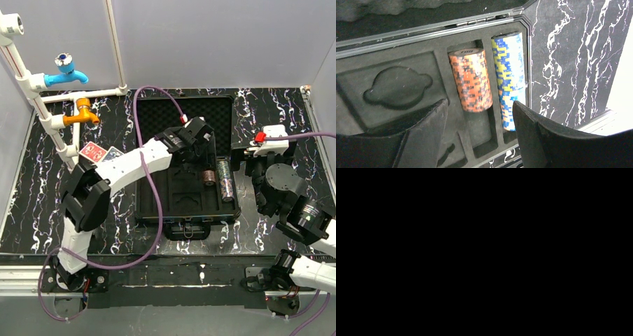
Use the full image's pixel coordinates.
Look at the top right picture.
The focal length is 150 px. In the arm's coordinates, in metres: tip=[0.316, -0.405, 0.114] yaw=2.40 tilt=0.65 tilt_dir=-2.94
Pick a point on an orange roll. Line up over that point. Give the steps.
Orange roll: pixel (471, 80)
Where the gripper would land: (471, 94)
Offset right in the image ≈ 0.000 m
Offset up in the image ≈ 0.016 m
Image right, in the arm's axes = (cos(yaw), sin(yaw)) = (cos(2.40), sin(2.40)) = (-0.737, 0.675)
Image up, in the arm's axes = (-sin(yaw), cos(yaw)) = (-0.675, -0.737)
Move = offset right × image right + offset up × image up = 0.000 × (-0.737, 0.675) + 0.016 × (-0.675, -0.737) = (-0.011, -0.012) m
Goal = tip + move = (0.316, -0.405) + (-0.011, -0.012) = (0.305, -0.417) m
Distance to move = √((-0.011)² + (-0.012)²) = 0.016 m
Lined up already (within 0.02 m)? 0.016 < 0.02, so yes
